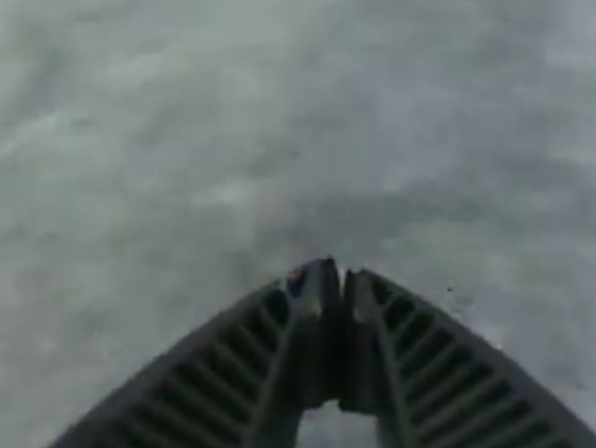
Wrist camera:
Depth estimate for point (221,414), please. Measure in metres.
Close to 0.101 metres.
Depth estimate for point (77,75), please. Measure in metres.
Close to 0.152 metres.
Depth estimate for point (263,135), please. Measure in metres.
Close to 0.152 metres.
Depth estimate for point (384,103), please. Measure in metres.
Close to 0.153 metres.
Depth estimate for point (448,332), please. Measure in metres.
Close to 0.111 metres.
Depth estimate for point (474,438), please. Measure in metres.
Close to 0.095 metres.
